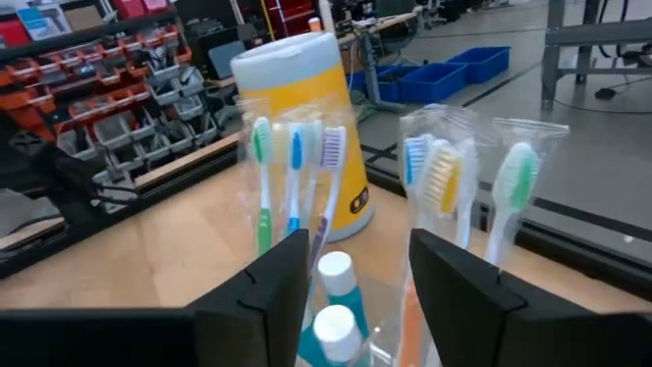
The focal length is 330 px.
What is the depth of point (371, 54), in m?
2.853
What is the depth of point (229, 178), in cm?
59.7
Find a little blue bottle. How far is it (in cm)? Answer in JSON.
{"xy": [338, 279], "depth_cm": 20.7}
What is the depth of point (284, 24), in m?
3.845
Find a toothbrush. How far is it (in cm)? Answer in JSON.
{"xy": [514, 181], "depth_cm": 14.0}
